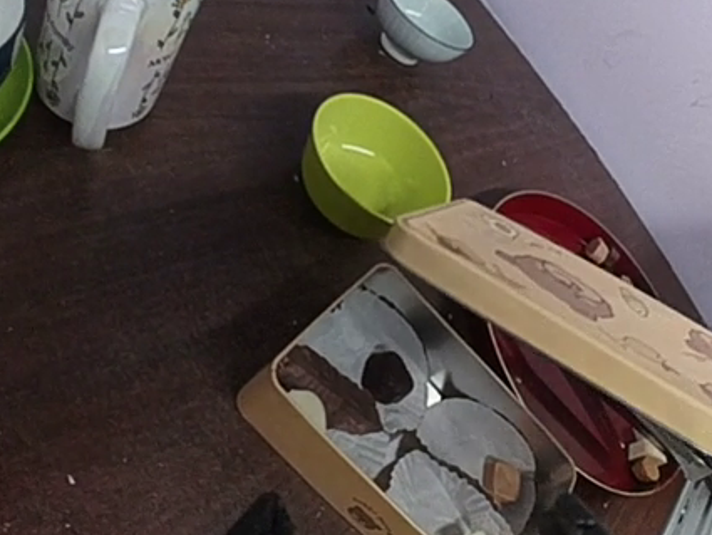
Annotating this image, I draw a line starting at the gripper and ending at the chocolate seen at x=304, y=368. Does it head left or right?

left

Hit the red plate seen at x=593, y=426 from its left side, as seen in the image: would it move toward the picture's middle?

no

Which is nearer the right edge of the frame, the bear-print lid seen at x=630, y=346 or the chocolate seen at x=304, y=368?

the bear-print lid

